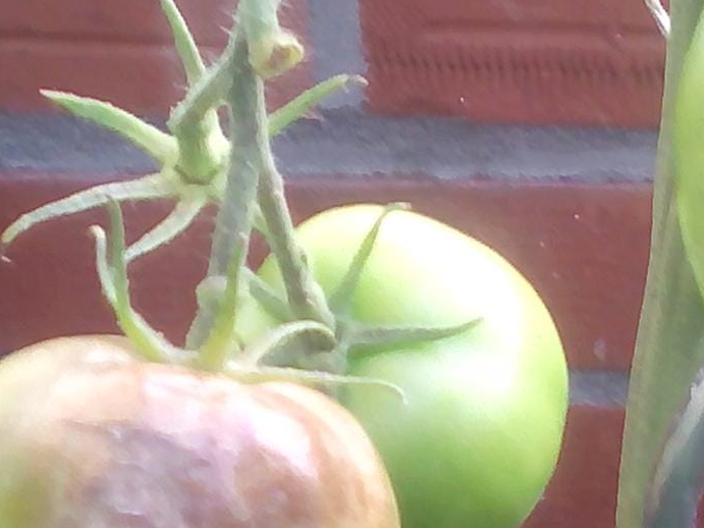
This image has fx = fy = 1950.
Taking depth into account, the brown diseased tomato seen at 163,517 and the tomato calyx seen at 180,137 are 6.3 cm apart.
In this photo, of the spot at pixel 106,408 and the spot at pixel 597,328, the more distant one is the spot at pixel 597,328.
Checking the spot at pixel 384,83 against the spot at pixel 89,378, the one with less depth is the spot at pixel 89,378.
The picture puts the brown diseased tomato seen at 163,517 at a depth of 27.2 cm.
The tomato calyx seen at 180,137 appears at a camera distance of 30.4 cm.
distance from the spot at pixel 384,83 to the spot at pixel 89,378 is roughly 30.7 cm
